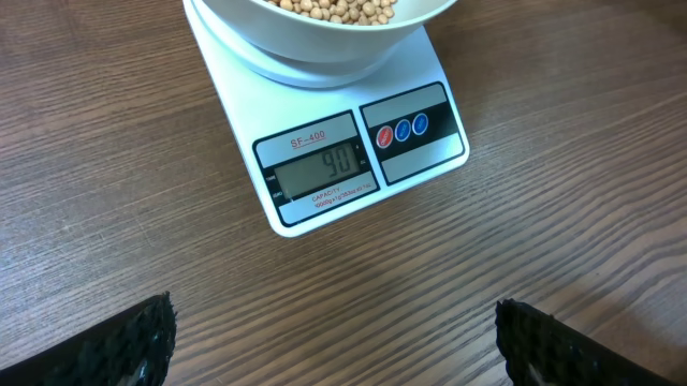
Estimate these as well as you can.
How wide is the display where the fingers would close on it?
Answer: 2.0 cm or so.
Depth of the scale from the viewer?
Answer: The camera is 22.4 cm from the scale.
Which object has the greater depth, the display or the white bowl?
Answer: The display is further.
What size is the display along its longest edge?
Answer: Approximately 5.1 cm.
